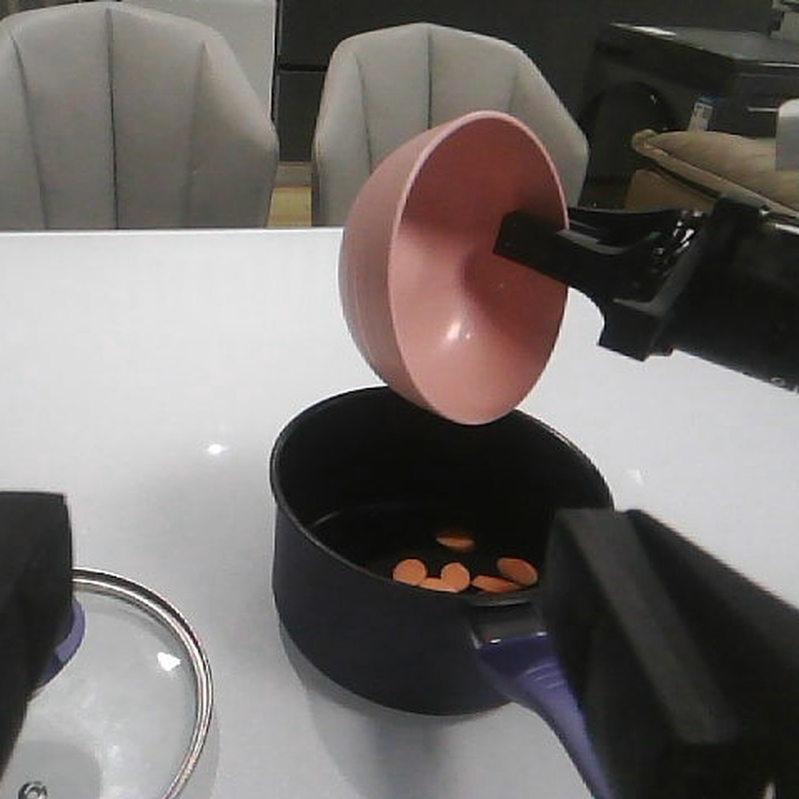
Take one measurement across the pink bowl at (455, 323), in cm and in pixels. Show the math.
Physical size ≈ 12.6 cm
Edge pixels: (449, 418), (456, 118)
Apparent size = √((456 − 449)² + (418 − 118)²) = 300 px
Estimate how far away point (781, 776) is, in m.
0.072
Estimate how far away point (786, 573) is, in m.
0.499
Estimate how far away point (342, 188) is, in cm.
130.8
